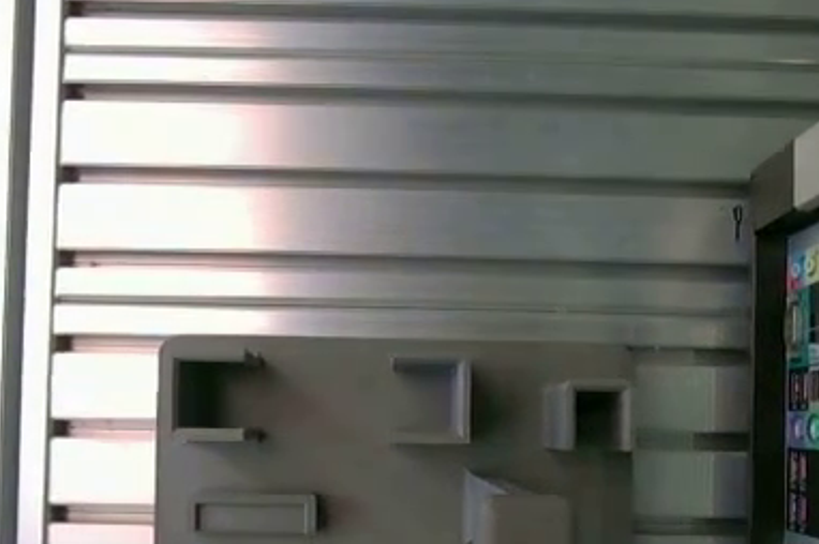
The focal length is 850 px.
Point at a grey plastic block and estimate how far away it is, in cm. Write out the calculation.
Position in the image: (219, 510)
Opposite edges: (194, 514), (316, 514)
Size in the image = 316 - 194 = 122 px
Physical size ~ 5.5 cm
Distance from the camera = focal length * physical size / size in the image = 850 * 5.5 / 122 = 38.3 cm
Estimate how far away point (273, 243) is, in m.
0.401
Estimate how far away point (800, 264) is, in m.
0.369
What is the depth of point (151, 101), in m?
0.403
